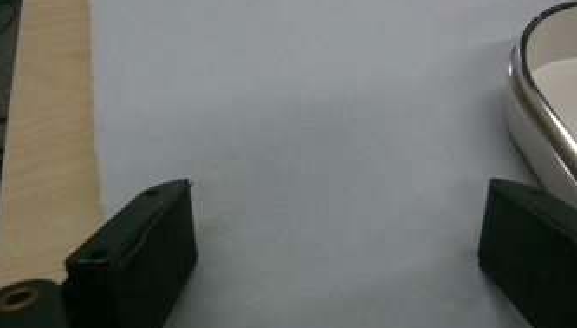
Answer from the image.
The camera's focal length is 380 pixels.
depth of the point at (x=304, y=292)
~0.098 m
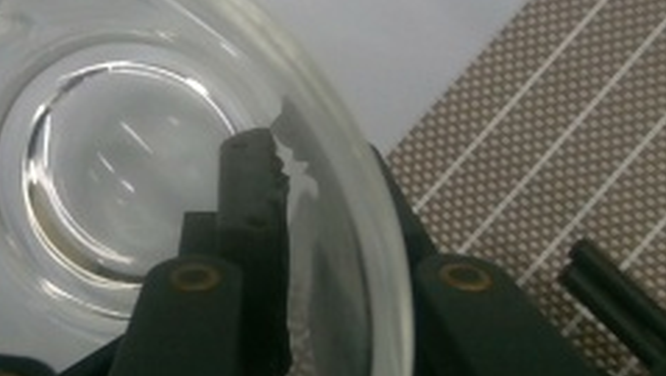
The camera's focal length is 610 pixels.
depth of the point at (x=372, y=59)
~0.140 m
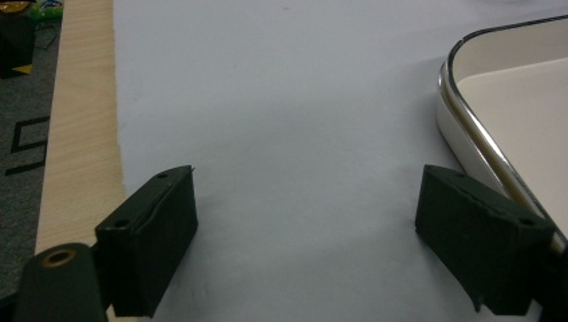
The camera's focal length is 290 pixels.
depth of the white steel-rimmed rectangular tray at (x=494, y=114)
~0.122 m
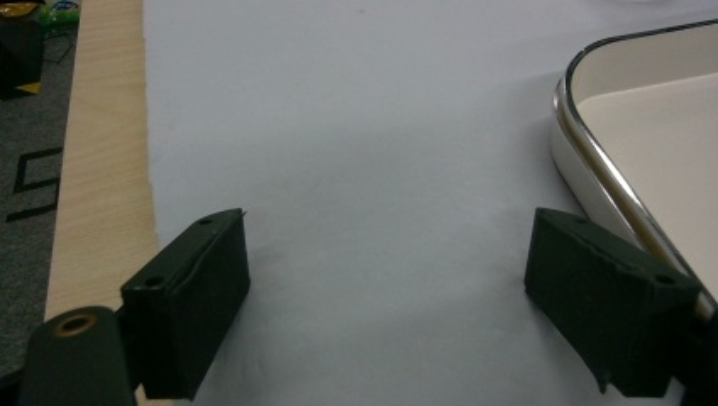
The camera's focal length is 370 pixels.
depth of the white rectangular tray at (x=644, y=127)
~0.126 m
